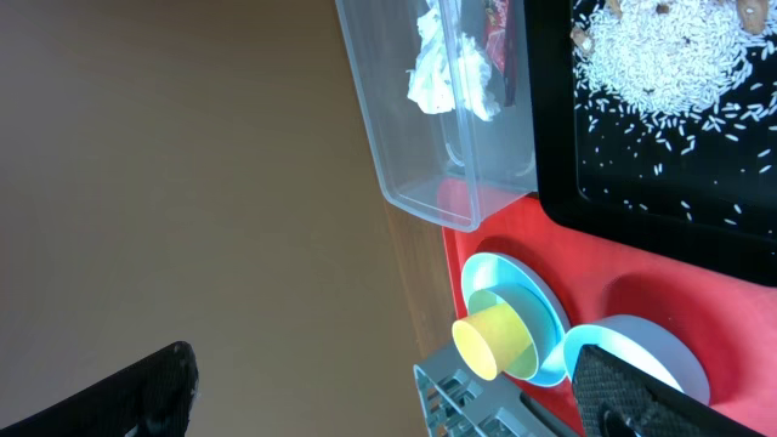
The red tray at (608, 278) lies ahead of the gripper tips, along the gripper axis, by 0.24 m.
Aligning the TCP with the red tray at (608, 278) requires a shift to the right.
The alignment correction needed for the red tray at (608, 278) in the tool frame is 0.21 m right and 0.13 m down.
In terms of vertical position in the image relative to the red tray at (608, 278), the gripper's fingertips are further down.
